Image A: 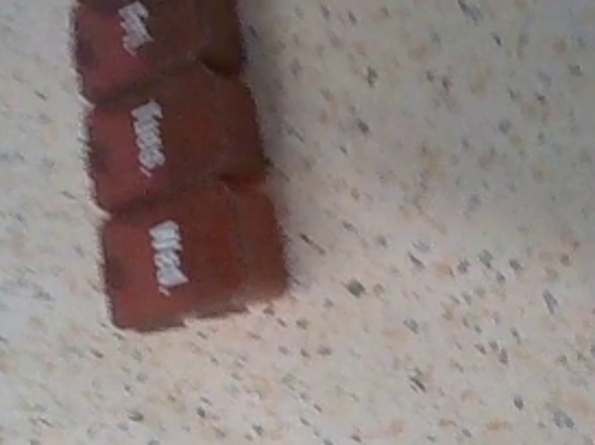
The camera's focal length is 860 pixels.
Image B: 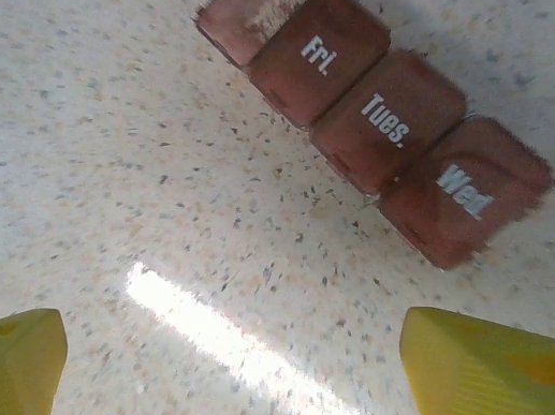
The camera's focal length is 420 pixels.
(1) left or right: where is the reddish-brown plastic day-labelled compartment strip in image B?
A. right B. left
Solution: A
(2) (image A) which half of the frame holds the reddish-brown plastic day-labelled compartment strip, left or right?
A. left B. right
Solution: A
